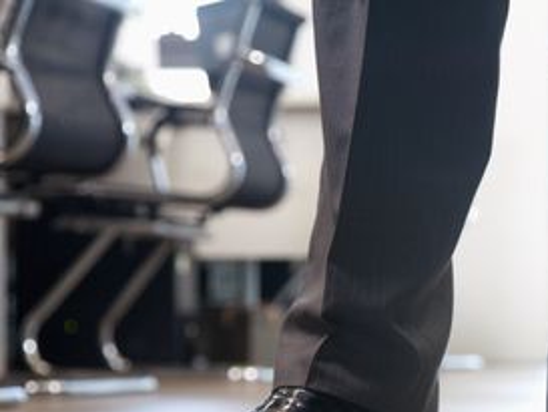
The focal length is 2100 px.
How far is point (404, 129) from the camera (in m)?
1.579
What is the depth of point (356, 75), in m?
1.566
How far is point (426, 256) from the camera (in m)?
1.602
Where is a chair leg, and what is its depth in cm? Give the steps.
Pixel: (57, 300)
Edges: (27, 362), (105, 230)
Span in the image = sqrt((105 - 27)^2 + (362 - 230)^2) = 153 px
True span: about 33.3 cm
Distance = focal length * true span / span in the image = 2100 * 33.3 / 153 = 457.1 cm
